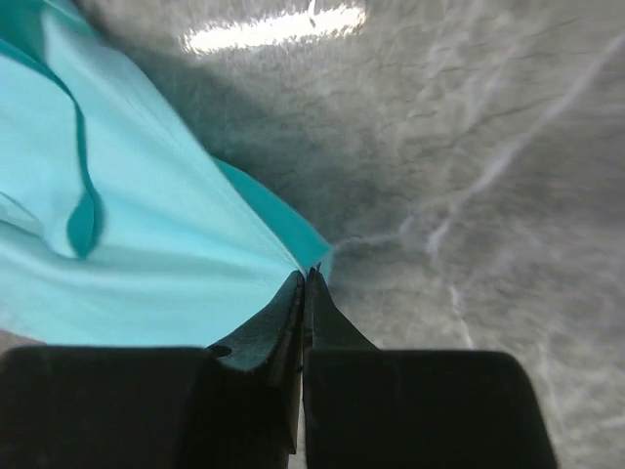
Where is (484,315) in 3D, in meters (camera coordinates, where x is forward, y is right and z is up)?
(0.192, 0.083, -0.041)

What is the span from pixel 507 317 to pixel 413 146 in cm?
9.7

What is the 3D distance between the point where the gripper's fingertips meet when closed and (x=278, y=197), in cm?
7.0

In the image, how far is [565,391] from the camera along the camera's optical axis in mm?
194

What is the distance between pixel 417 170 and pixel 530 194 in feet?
0.156

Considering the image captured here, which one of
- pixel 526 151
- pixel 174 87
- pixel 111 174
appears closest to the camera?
pixel 526 151

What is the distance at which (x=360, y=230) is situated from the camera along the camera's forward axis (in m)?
0.197

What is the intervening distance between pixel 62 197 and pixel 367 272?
241 mm

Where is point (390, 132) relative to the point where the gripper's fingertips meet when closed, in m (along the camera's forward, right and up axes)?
(0.020, 0.036, 0.062)

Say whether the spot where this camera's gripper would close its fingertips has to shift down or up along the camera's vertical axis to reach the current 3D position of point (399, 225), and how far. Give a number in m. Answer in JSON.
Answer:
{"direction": "up", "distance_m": 0.022}

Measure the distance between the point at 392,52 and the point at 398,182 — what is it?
55mm

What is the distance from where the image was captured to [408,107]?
6.35 inches

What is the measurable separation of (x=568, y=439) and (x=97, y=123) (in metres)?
0.333

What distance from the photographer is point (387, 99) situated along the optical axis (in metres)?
0.163

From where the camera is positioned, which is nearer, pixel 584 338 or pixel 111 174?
pixel 584 338

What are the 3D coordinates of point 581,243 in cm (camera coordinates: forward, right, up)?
(15.9, 10.9, -0.5)

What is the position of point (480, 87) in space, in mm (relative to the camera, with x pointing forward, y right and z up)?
(147, 62, 56)

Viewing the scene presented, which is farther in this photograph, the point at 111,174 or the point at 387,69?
the point at 111,174

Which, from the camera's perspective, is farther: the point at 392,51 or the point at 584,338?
the point at 584,338

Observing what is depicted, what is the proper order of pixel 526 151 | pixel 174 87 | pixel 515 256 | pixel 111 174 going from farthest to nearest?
pixel 111 174 → pixel 174 87 → pixel 515 256 → pixel 526 151

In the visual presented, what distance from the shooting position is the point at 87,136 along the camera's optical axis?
0.251 metres

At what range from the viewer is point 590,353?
18.0 centimetres

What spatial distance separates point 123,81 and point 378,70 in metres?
0.147

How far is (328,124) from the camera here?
0.584 feet

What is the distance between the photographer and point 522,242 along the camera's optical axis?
168mm

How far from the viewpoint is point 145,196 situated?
25.5cm

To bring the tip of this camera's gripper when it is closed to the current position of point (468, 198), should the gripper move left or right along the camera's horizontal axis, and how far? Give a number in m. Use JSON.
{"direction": "right", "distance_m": 0.071}
